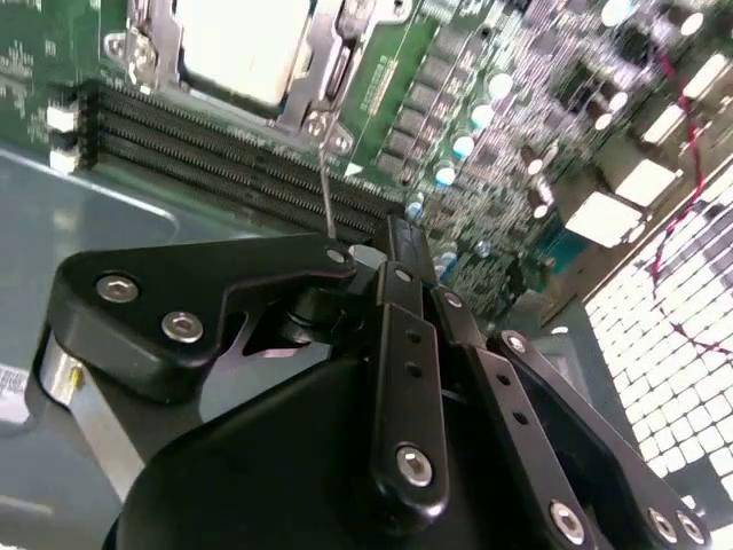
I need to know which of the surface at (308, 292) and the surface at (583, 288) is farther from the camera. The surface at (583, 288) is the farther one.
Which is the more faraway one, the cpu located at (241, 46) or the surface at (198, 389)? The more distant is the cpu located at (241, 46).
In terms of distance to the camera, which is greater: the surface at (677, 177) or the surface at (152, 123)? The surface at (152, 123) is the more distant one.
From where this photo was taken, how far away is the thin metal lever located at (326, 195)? 20.5 cm, roughly.
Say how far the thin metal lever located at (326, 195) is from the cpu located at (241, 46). Around 6.9 cm, point to point.
